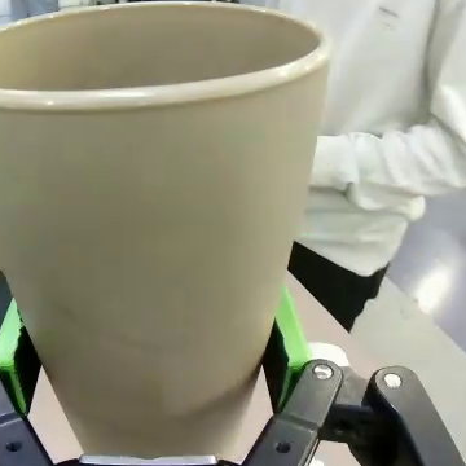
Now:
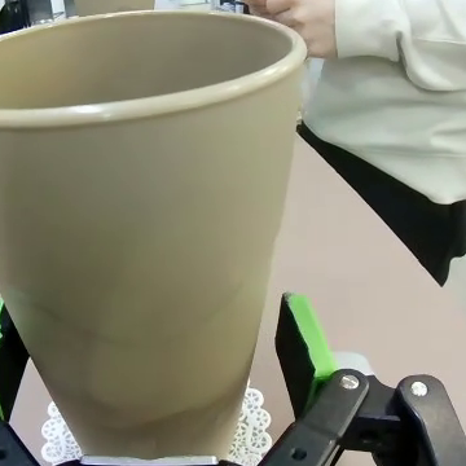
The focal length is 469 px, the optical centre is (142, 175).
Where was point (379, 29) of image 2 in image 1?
[335, 175]
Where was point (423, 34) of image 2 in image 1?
[366, 175]
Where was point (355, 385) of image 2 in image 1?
on the gripper
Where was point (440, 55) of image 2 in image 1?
[376, 189]
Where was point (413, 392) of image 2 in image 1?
on the gripper
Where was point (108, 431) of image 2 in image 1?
on the gripper
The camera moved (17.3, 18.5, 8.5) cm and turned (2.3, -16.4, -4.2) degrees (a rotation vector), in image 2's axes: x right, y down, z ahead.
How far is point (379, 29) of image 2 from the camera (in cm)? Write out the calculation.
Same point in image 1: (335, 175)
Lens distortion: too large to triangulate
Depth ≈ 40.1 cm
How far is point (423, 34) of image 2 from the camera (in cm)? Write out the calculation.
Same point in image 1: (366, 175)
Lens distortion: too large to triangulate
Depth ≈ 37.8 cm
